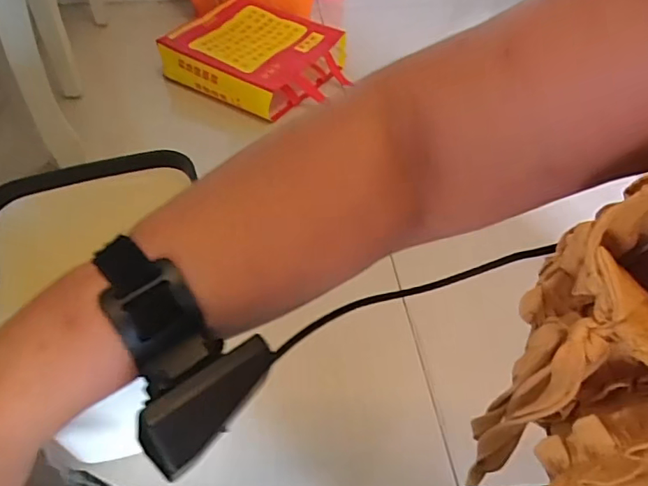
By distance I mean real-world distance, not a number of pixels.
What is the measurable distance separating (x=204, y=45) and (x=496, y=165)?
111.3 cm

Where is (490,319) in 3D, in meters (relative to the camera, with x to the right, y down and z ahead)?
(0.192, 0.087, 0.624)

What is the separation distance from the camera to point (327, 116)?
0.27 metres

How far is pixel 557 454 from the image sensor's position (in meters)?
0.23

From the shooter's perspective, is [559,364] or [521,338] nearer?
[559,364]

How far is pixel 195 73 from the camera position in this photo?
1180mm

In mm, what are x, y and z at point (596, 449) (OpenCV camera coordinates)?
(100, 76, 206)

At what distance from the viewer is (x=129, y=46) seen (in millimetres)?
1598

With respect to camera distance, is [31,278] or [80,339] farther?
[31,278]

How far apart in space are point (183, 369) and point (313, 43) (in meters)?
1.11

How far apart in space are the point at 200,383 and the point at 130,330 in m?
0.04

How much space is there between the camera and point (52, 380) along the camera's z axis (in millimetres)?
213

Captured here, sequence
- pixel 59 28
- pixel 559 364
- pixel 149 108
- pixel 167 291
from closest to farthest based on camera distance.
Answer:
1. pixel 559 364
2. pixel 167 291
3. pixel 59 28
4. pixel 149 108

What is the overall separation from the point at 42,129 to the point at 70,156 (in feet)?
0.26

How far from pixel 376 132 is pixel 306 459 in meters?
0.47

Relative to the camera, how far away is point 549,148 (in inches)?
9.16

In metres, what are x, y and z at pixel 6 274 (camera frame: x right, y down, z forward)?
(-0.366, 0.036, 0.578)

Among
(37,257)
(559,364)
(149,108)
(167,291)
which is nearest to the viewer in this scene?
(559,364)

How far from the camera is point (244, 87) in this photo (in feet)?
3.67

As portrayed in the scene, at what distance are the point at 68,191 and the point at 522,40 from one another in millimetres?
508

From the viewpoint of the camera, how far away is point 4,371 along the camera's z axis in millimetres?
211

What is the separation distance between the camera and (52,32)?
112.4cm

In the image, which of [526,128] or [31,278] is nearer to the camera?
[526,128]
